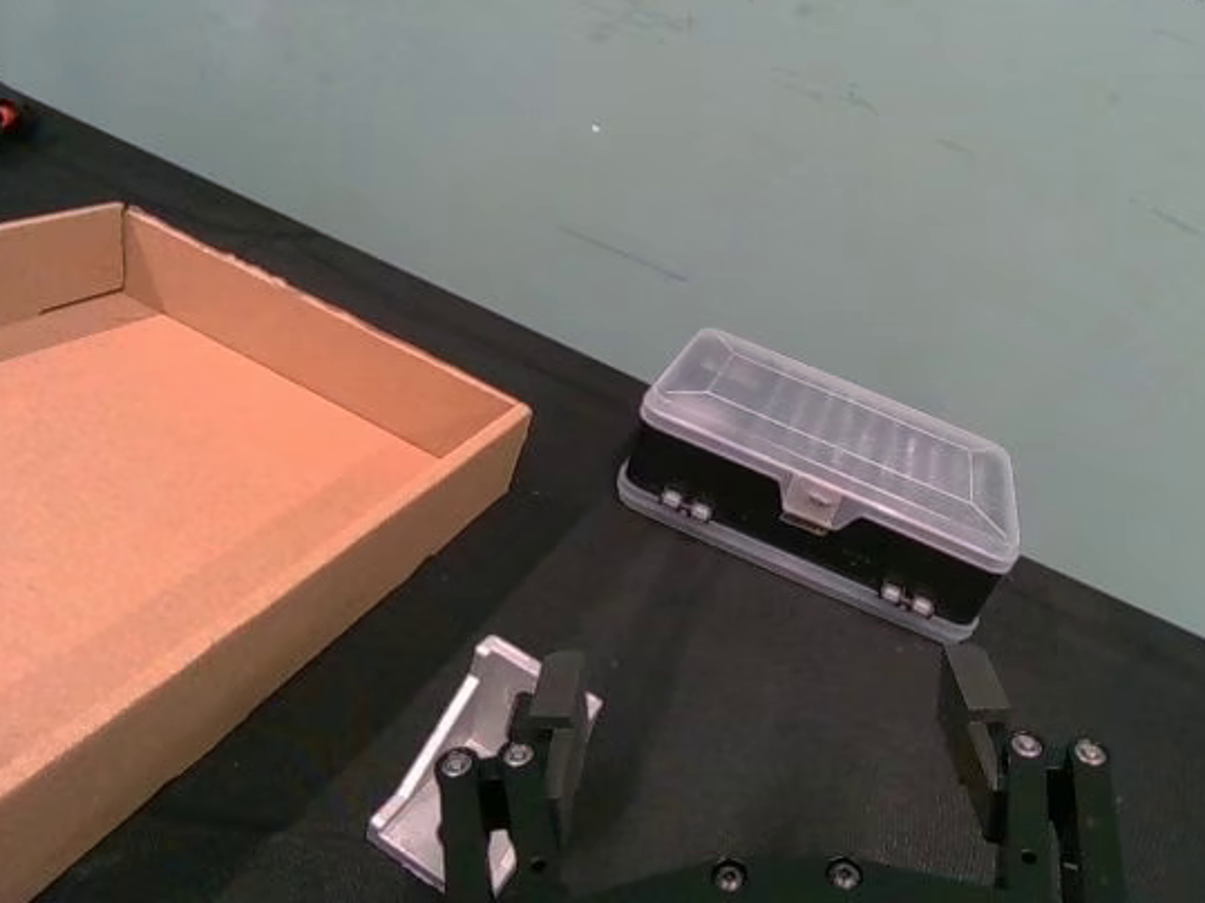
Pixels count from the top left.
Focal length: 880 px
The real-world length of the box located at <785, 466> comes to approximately 0.151 meters.
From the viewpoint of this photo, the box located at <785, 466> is 0.335 meters away.
